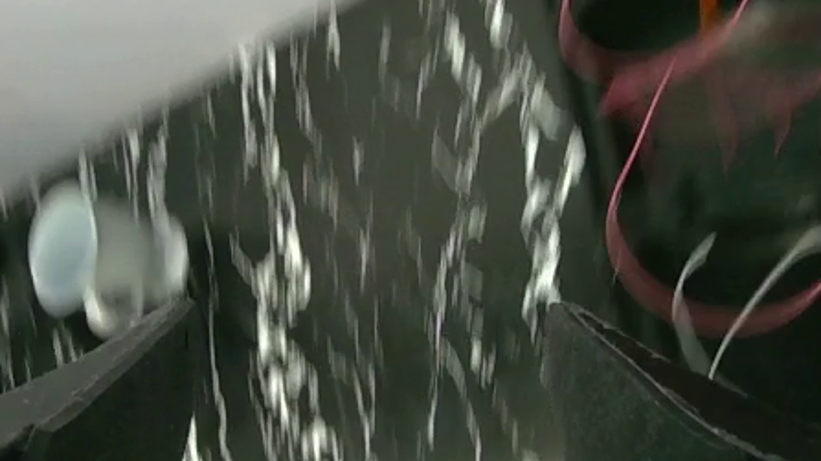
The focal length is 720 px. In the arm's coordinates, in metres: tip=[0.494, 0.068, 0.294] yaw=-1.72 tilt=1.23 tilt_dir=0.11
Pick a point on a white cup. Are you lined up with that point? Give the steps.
White cup: at (109, 263)
Going straight down, the gripper lands at: (693, 379)
Error right in the picture ≈ -0.376 m
Error up in the picture ≈ 0.095 m
Picture right, in the arm's axes = (cos(yaw), sin(yaw)) = (cos(-1.72), sin(-1.72)) = (-0.149, -0.989)
Picture up, in the arm's axes = (-sin(yaw), cos(yaw)) = (0.989, -0.149)
Move = error right × picture right + error up × picture up = -0.376 × (-0.149, -0.989) + 0.095 × (0.989, -0.149) = (0.150, 0.358) m
New position = tip + move = (0.494, 0.068) + (0.150, 0.358) = (0.644, 0.426) m
Length of the move = √(0.150² + 0.358²) = 0.388 m
Lined up (within 0.02 m)? 0.388 ≥ 0.02, so no
